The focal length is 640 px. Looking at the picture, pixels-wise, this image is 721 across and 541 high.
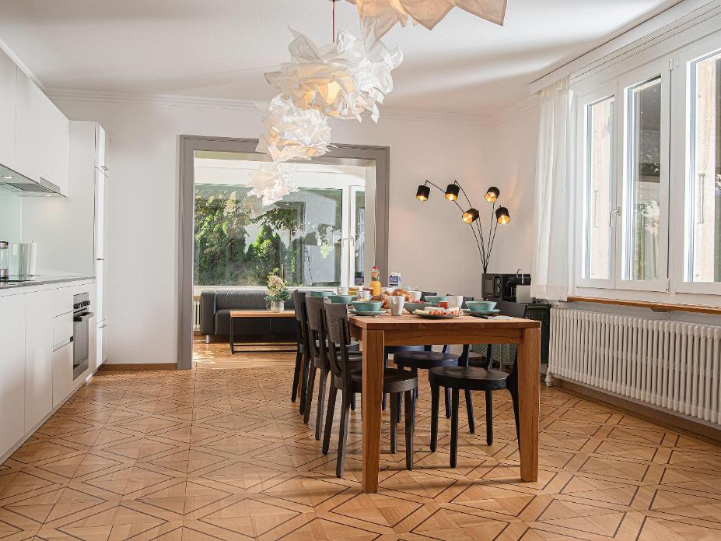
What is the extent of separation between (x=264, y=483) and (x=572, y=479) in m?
1.48

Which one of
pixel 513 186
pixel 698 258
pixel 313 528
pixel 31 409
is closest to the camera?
pixel 313 528

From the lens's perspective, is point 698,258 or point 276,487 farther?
point 698,258

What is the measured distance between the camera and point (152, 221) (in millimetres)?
6333

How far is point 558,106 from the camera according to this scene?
5.55m

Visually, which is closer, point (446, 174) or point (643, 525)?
point (643, 525)

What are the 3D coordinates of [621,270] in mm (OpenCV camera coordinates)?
(2018, 0, 4981)

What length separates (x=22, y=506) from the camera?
2.67 metres

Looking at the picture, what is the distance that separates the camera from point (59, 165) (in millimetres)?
5211

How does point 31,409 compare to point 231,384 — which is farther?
point 231,384

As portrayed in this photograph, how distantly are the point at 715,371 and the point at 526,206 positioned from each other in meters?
2.87

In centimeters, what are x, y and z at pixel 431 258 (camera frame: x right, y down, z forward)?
(78, -13, 708)

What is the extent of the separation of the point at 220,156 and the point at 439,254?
2.70 metres

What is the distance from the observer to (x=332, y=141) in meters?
6.73

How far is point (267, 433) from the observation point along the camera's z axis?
3881 mm

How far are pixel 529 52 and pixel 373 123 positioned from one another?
214 cm

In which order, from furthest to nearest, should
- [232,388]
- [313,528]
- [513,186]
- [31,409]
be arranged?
[513,186]
[232,388]
[31,409]
[313,528]

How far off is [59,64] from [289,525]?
462 centimetres

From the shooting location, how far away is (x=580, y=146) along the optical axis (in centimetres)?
547

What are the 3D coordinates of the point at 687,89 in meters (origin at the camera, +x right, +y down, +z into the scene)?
(2.17, -1.20, 4.26)

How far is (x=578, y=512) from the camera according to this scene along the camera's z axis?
2.68m

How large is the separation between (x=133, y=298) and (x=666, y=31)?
16.8ft

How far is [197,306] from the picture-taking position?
9.51 meters
